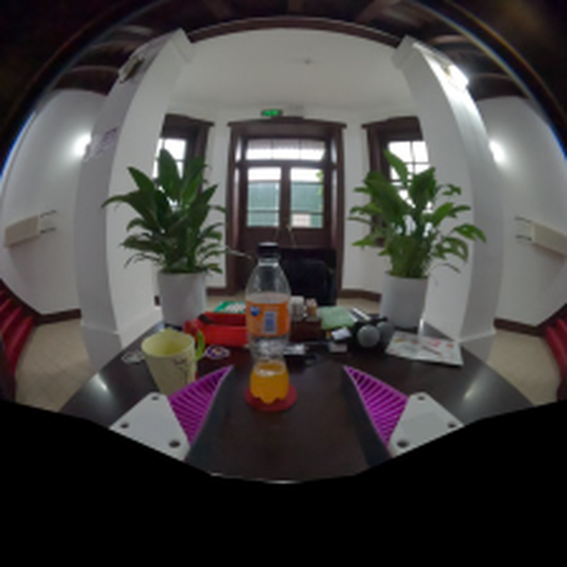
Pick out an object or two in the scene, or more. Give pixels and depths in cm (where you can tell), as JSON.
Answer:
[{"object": "tall leafy plant", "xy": [173, 218], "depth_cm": 46.4}, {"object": "clear plastic bottle", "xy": [267, 299]}, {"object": "clear cup", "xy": [170, 358]}, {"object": "small orange-filled glass", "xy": [269, 386]}, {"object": "dark table", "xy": [102, 393]}]

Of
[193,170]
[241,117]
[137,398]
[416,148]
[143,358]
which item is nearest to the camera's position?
[137,398]

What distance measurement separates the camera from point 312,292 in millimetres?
1095

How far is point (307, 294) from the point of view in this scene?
1102mm

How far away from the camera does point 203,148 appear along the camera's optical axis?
10.281ft

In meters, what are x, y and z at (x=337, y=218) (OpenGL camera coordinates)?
(0.848, 1.013, -3.376)

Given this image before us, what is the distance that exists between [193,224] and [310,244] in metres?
3.397

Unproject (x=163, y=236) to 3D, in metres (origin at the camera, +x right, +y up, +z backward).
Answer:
(-0.332, 0.125, -0.531)

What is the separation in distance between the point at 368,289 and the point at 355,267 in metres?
0.460

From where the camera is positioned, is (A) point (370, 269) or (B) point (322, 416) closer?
(B) point (322, 416)

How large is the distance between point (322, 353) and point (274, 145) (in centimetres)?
399.4

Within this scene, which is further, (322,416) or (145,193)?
(145,193)

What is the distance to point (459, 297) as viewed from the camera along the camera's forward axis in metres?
1.012

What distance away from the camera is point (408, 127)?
2.434 metres

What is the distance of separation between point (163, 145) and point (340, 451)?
160.61 inches

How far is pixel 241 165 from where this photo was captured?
350.4 cm

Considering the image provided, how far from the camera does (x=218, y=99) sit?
261.5 centimetres

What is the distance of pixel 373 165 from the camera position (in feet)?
10.102
